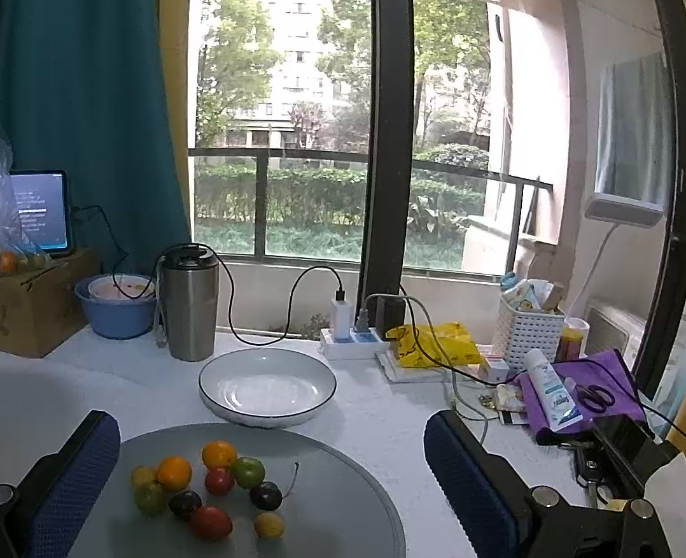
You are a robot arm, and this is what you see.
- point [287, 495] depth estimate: 12.7 inches.
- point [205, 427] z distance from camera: 16.0 inches.
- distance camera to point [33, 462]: 10.8 inches.
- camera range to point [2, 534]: 1.5 inches.
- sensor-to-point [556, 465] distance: 14.8 inches.
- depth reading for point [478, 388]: 21.6 inches.
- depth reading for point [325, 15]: 27.6 inches.
